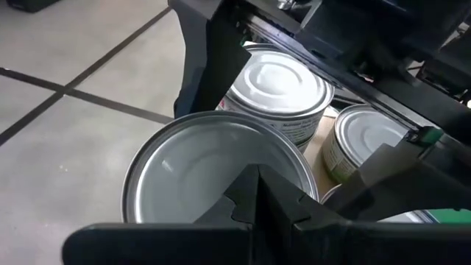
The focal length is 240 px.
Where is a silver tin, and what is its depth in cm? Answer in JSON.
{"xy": [192, 158], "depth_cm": 11.6}
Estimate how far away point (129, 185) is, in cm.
11.2
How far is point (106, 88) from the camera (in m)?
1.659
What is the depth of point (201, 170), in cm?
11.5
